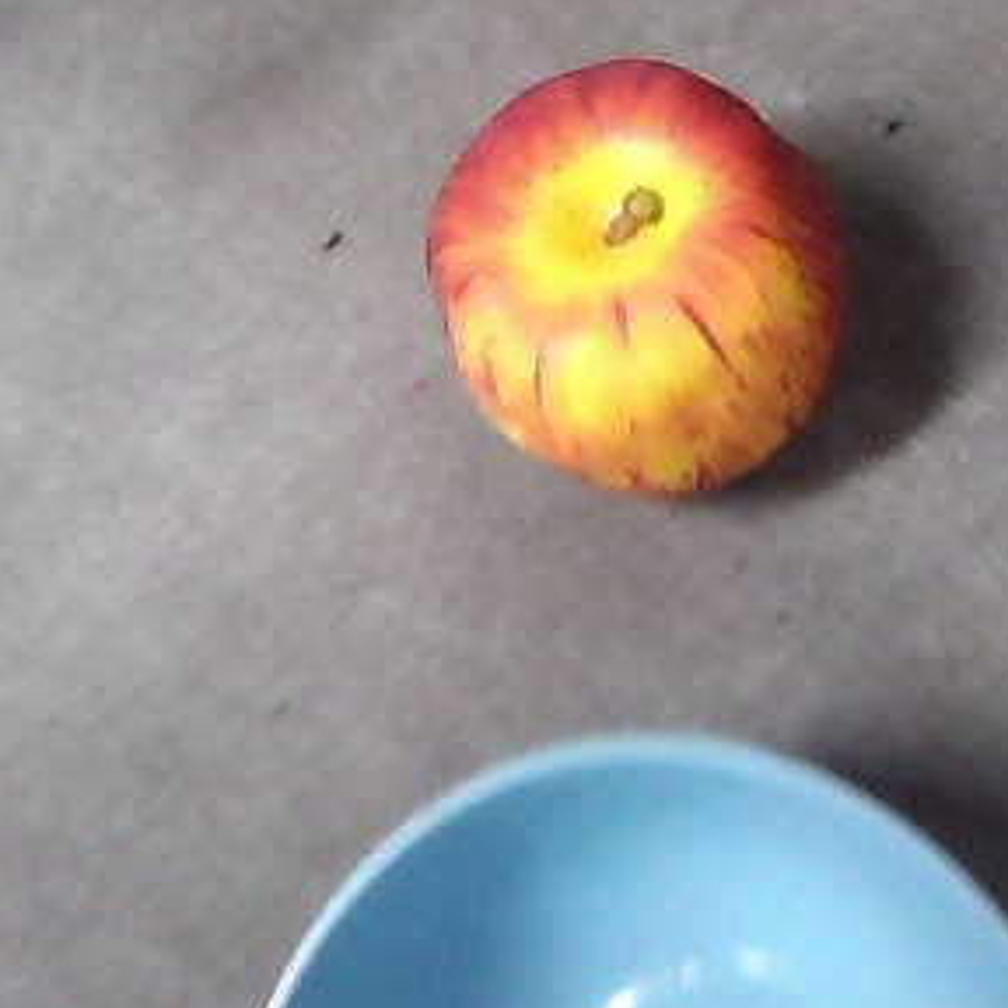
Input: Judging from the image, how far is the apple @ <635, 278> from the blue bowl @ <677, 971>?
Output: 11.5 cm
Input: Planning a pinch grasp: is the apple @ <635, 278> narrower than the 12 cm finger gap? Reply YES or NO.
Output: YES
